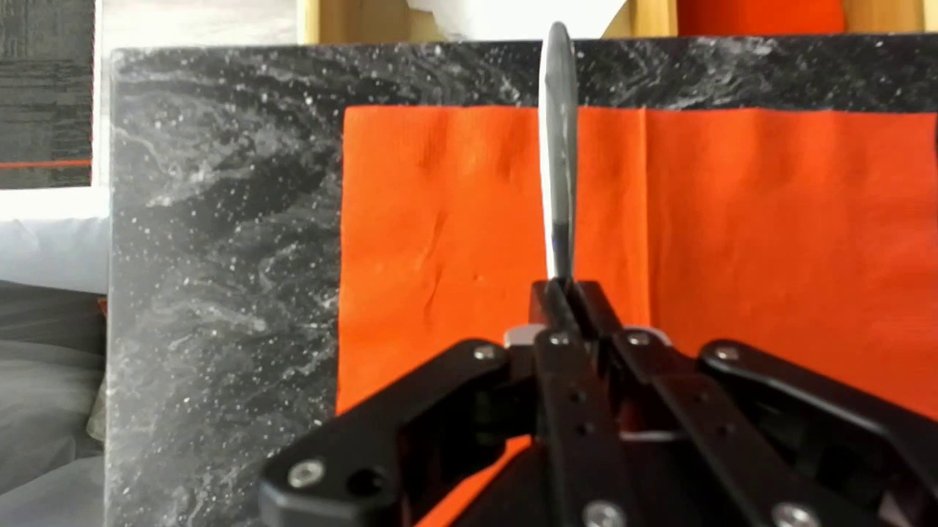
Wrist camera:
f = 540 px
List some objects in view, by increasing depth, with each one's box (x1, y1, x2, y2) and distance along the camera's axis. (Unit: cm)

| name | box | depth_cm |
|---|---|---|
| orange napkin | [337, 107, 938, 418] | 21.6 |
| white paper | [0, 187, 110, 294] | 39.6 |

